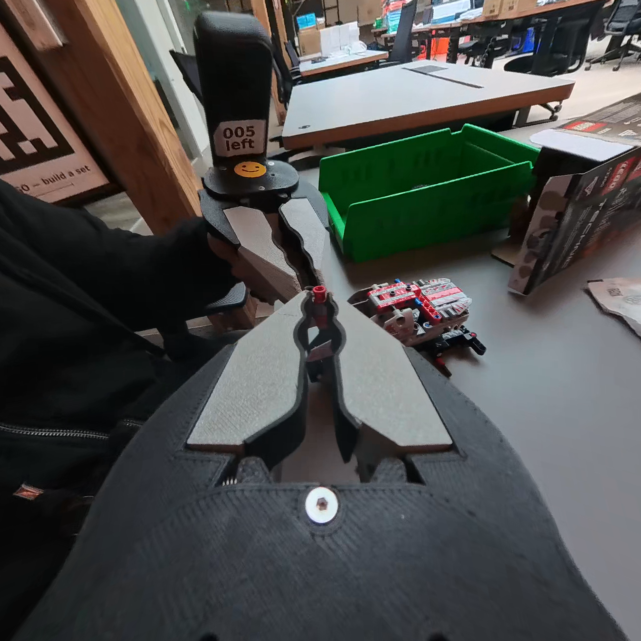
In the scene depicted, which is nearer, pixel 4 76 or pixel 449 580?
pixel 449 580

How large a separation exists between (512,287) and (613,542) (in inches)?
9.90

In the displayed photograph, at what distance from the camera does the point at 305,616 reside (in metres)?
0.04

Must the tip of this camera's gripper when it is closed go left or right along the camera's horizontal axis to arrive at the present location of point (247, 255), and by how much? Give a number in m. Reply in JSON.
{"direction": "left", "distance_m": 0.045}

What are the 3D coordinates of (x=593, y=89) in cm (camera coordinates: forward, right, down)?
(296.3, 300.7, -254.7)

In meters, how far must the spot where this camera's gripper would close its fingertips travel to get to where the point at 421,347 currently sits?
0.17

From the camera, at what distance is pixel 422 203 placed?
36.8cm

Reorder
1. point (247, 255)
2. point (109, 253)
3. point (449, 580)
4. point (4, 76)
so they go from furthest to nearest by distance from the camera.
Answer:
point (4, 76) → point (109, 253) → point (247, 255) → point (449, 580)

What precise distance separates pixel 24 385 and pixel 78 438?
0.07 metres

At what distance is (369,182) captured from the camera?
529mm

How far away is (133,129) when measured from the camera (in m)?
0.74

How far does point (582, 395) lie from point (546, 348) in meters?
0.05

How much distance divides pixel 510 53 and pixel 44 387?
5601mm

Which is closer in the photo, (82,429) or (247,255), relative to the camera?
(247,255)

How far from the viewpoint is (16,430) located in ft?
0.73

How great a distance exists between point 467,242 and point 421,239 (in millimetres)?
76

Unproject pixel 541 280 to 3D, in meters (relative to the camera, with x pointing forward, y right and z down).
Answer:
(0.333, 0.273, -0.049)

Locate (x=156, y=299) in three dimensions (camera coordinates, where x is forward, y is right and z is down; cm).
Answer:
(37.4, -22.8, -2.9)

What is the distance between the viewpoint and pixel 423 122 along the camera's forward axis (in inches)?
27.97

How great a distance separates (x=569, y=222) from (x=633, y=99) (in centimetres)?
22.4

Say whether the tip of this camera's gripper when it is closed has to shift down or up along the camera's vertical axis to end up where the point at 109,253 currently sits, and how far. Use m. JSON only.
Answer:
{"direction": "up", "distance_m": 0.072}

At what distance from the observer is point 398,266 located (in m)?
0.41

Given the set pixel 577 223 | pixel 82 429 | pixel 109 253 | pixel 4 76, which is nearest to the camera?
pixel 82 429

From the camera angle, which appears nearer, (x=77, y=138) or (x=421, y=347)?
(x=421, y=347)

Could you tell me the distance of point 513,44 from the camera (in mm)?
3362

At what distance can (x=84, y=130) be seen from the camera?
0.55 m

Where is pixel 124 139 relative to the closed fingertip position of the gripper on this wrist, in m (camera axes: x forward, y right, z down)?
(0.600, -0.549, -0.492)
